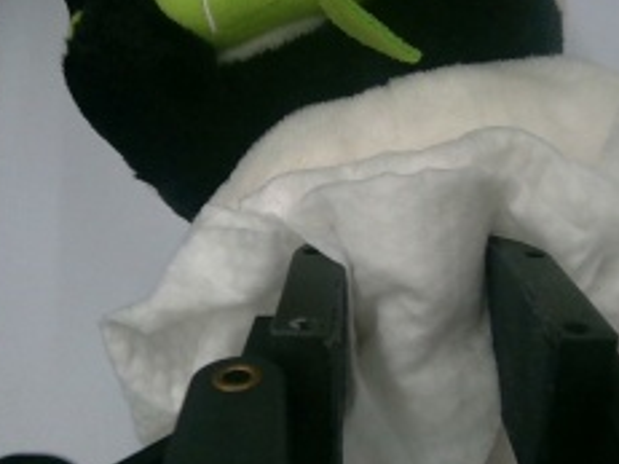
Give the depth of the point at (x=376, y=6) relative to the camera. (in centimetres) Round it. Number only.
14

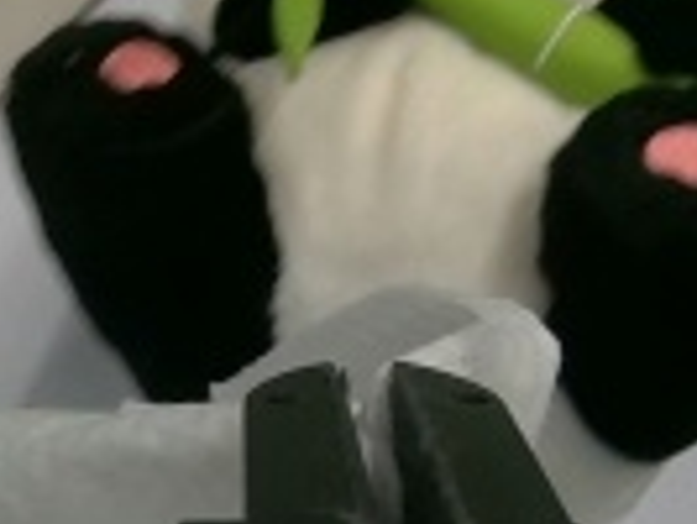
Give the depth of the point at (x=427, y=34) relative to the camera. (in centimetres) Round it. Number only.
25

